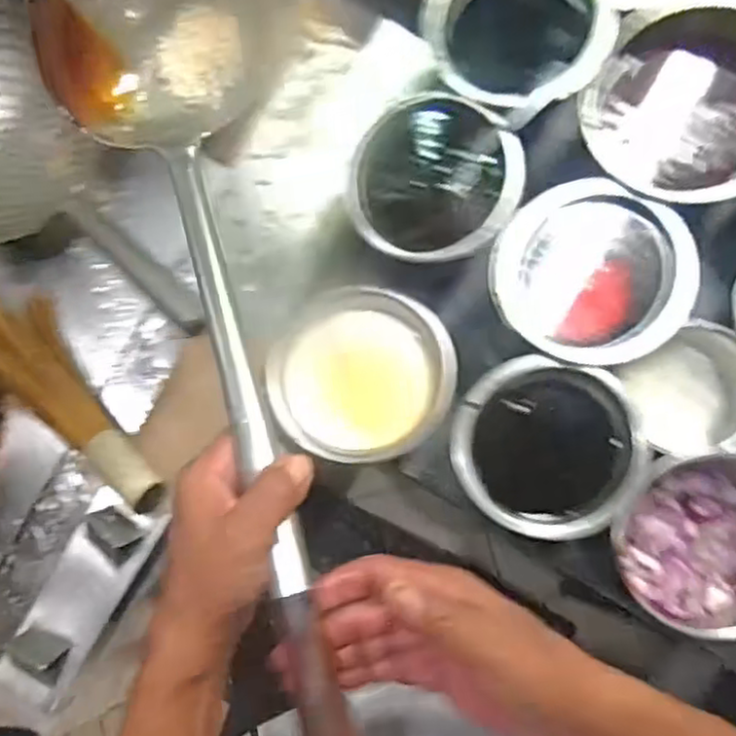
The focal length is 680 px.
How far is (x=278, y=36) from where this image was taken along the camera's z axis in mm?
830

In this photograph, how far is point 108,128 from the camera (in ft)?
1.545

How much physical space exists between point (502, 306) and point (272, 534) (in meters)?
0.381

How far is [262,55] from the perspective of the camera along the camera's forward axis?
2.726 feet

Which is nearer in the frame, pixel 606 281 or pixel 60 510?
pixel 606 281

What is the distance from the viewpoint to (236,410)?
1.244ft

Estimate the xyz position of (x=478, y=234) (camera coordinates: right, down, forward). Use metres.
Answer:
(0.091, -0.110, 0.685)

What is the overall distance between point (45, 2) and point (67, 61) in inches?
1.23

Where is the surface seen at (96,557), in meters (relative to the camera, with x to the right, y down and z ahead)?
(-0.291, 0.203, 0.666)

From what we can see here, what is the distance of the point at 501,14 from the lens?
736 millimetres

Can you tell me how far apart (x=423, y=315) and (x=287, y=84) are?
34.1 cm

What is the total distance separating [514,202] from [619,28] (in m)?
0.169

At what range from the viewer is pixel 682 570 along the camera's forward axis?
66.2 centimetres

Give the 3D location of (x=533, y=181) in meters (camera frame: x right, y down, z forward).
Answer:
(0.160, -0.180, 0.805)

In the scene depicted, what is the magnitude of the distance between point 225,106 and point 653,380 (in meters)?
0.468

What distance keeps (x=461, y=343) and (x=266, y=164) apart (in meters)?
0.312

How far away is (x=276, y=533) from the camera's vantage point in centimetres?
34.9

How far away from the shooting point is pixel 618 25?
2.345 feet

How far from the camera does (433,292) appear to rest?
29.13 inches
